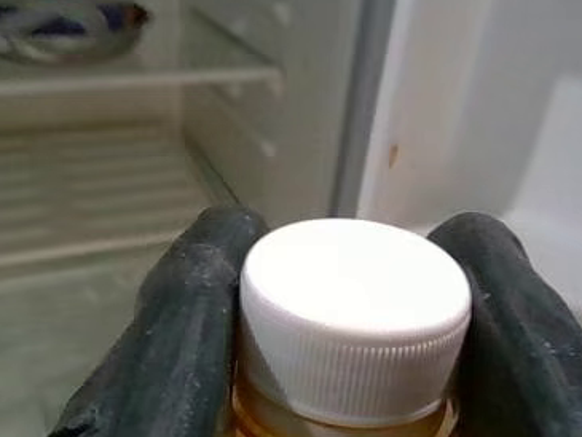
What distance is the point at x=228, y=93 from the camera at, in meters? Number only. 0.700
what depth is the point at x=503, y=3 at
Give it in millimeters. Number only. 397
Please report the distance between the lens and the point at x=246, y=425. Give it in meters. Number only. 0.077
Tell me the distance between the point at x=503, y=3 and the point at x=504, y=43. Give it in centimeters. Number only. 2.5
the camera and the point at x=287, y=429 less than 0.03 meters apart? No.
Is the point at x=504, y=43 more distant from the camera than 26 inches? No.
